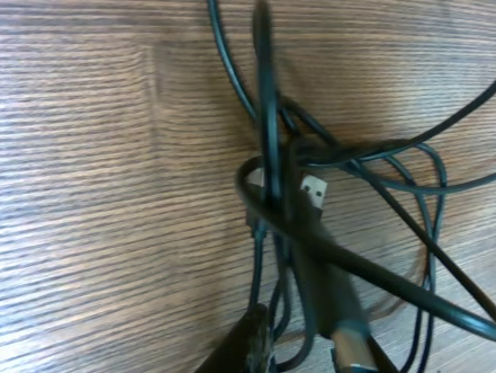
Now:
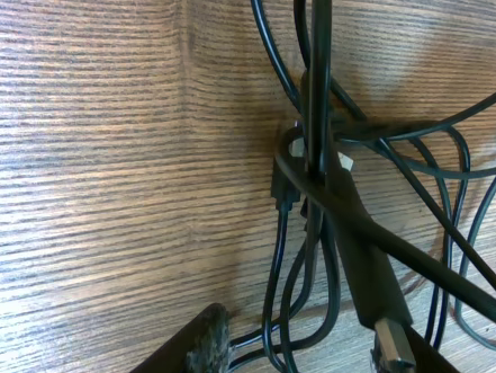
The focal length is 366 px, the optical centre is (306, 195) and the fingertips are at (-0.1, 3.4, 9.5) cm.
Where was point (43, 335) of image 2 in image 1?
out of view
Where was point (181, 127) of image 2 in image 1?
[155, 167]
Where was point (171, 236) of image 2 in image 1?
[153, 270]
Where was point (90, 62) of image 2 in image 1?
[62, 114]
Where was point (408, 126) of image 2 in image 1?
[380, 146]
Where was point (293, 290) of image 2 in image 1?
[275, 313]
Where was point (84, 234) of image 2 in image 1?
[68, 277]
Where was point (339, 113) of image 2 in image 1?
[309, 138]
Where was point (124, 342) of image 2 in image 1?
out of view
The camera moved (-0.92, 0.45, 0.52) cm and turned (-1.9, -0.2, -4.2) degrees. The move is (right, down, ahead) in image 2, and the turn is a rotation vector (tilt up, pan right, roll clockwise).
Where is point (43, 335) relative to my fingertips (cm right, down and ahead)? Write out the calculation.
Match in image 1: out of view, so can't triangulate
Depth by eye ≈ 11.7 cm
Right of the camera = (x − centre x) × depth / focal length = (43 − 306) × 11.7 / 366 = -8.4 cm
Down from the camera = (y − centre y) × depth / focal length = (335 − 195) × 11.7 / 366 = 4.5 cm
From the fingertips = (right, down, depth) − fingertips = (-8.4, 4.5, 11.7) − (-0.1, 3.4, 9.5) = (-8.3, 1.1, 2.2) cm
If I closed now, would that point be between the fingertips? no
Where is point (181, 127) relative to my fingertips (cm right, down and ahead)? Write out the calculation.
Match in image 1: (155, 167)
Lens distortion: small
Without the rotation = (155, 167) rotated by (1.9, 0.2, 4.2) degrees = (159, 144)
Disparity in x = 159 − 181 = -22 px
Pixels from centre = 159 − 306 = -147 px
Depth = (focal length × move right − pixels from centre × move ahead) / disparity = (366 × (-0.92) − (-147) × 0.52) / (-22) = (-336.72 − (-76.44)) / (-22) = -260.28 / (-22) = 11.8 cm
Right of the camera = (x − centre x) × depth / focal length = (181 − 306) × 11.8 / 366 = -4.0 cm
Down from the camera = (y − centre y) × depth / focal length = (127 − 195) × 11.8 / 366 = -2.2 cm
From the fingertips = (right, down, depth) − fingertips = (-4.0, -2.2, 11.8) − (-0.1, 3.4, 9.5) = (-3.9, -5.6, 2.3) cm
If I closed now, would that point be between the fingertips? no
